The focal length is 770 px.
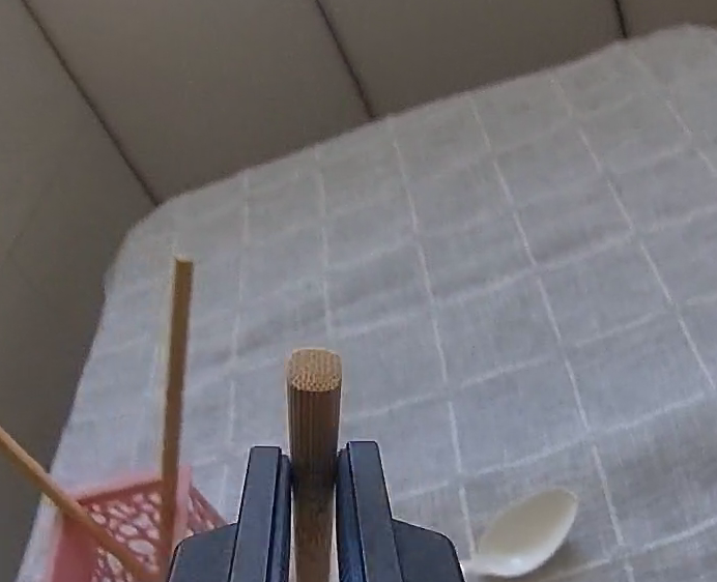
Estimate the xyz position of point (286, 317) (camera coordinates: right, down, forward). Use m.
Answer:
(-0.051, 0.019, 0.546)

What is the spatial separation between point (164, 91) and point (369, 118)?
1.012 feet

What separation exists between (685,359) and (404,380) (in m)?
0.17

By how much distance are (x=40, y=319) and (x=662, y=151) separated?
72.8 cm

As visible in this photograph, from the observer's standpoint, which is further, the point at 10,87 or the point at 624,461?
the point at 10,87

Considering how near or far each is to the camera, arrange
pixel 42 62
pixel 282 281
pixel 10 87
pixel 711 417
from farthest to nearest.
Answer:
pixel 42 62 → pixel 10 87 → pixel 282 281 → pixel 711 417

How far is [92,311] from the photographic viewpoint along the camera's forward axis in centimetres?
99.6

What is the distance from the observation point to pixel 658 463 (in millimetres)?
354

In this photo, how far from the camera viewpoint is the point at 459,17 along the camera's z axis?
1.01 meters

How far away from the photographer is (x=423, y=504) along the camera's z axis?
15.40 inches

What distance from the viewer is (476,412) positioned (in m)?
0.43

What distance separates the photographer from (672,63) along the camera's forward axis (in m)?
0.58

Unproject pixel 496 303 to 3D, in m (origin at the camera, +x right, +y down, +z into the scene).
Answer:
(0.087, 0.008, 0.481)

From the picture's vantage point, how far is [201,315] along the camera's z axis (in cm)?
58.9

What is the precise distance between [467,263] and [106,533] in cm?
29.4

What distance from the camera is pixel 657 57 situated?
59.0 cm

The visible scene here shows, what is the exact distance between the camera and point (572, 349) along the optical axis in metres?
0.43

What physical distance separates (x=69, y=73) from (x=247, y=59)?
27.4 cm

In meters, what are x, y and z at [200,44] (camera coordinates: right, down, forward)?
(-0.223, -0.351, 1.040)

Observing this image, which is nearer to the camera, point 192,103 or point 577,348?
point 577,348

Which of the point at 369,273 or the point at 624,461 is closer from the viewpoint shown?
the point at 624,461

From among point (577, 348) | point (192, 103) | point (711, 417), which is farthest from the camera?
point (192, 103)
